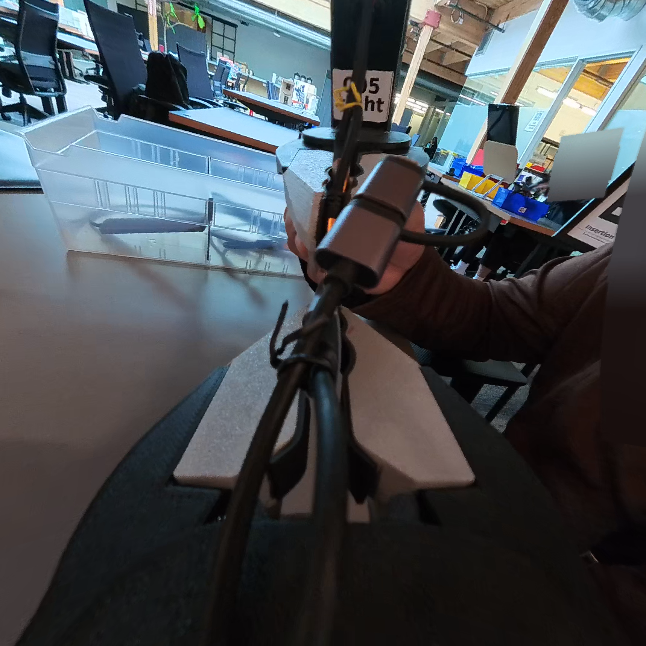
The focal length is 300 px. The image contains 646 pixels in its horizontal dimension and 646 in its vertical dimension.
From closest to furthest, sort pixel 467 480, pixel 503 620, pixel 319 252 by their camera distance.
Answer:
pixel 503 620, pixel 467 480, pixel 319 252

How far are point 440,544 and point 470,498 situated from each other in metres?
0.01

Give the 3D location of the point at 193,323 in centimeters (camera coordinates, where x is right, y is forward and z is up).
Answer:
(-11.7, 27.6, -0.1)

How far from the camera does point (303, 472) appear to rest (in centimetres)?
7.7

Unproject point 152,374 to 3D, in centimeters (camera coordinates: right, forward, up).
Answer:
(-12.3, 22.0, -3.8)

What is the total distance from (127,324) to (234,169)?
34.7cm

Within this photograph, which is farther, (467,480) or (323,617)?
(467,480)

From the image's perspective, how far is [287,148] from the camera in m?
0.19

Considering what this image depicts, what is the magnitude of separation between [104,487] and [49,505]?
0.425 feet

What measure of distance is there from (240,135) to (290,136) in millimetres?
607

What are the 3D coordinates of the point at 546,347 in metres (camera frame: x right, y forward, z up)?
(0.258, 0.344, -0.028)

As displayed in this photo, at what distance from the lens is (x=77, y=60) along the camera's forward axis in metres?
4.63

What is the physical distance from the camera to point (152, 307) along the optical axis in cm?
27.9

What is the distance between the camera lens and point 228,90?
7.650 ft

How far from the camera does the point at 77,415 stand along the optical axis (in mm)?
182

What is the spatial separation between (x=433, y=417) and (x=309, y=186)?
0.11 metres

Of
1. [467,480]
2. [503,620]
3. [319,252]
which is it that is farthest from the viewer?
[319,252]

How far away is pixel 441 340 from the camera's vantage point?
14.74 inches

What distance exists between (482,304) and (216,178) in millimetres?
324

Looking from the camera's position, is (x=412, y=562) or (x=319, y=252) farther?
(x=319, y=252)

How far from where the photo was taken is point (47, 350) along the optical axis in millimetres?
213

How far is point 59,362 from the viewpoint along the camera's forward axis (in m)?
0.21

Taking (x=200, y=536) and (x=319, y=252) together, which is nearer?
(x=200, y=536)
